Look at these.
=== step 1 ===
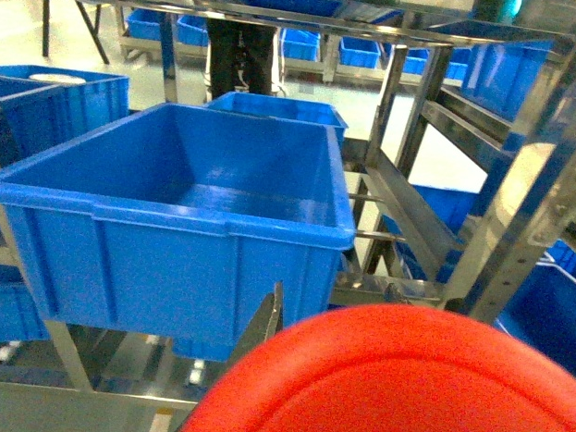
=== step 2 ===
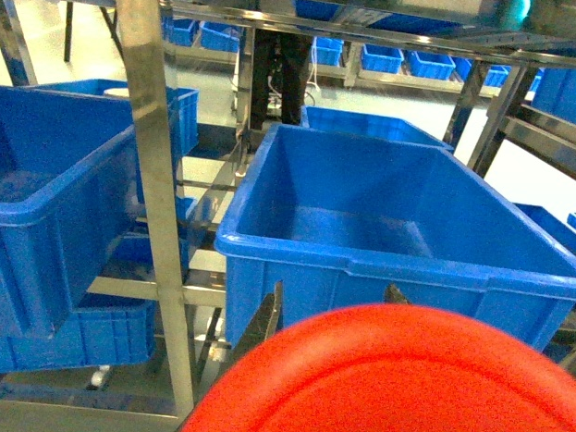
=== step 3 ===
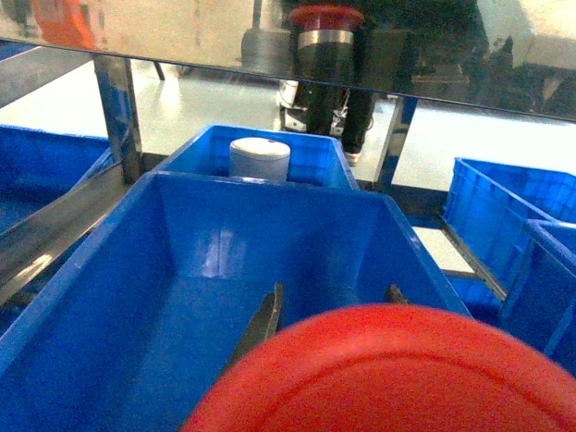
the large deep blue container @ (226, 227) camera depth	56.4 cm
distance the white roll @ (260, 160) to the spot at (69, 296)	58.1 cm
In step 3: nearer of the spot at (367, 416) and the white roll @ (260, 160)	The spot at (367, 416)
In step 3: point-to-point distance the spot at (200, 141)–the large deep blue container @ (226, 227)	33.1 cm
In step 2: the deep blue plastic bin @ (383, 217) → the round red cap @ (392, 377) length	76.2 cm
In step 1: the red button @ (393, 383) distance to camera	6.3 cm
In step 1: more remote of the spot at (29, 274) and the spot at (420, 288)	The spot at (420, 288)
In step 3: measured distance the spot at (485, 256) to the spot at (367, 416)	81.7 cm
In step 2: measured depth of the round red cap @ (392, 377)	6.5 cm
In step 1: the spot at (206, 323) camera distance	41.1 cm
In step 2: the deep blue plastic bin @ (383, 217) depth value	80.3 cm
